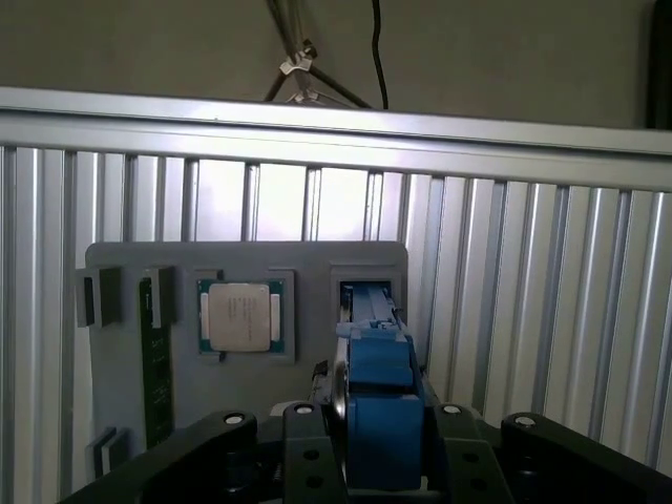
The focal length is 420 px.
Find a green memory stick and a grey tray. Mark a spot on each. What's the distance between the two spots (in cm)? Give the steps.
Green memory stick: pixel (159, 368), depth ~ 25.8 cm
Grey tray: pixel (243, 257), depth ~ 26.5 cm
Difference across the image ~ 8.6 cm
Depth difference = 26.5 - 25.8 = 0.7 cm
Straight-line distance = sqrt(difference across the image**2 + depth difference**2) = sqrt(8.6**2 + 0.7**2) = 8.6 cm
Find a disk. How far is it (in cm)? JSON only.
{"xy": [378, 403], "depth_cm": 10.9}
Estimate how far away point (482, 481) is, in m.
0.077
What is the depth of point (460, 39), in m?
1.079
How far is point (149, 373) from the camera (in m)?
0.252
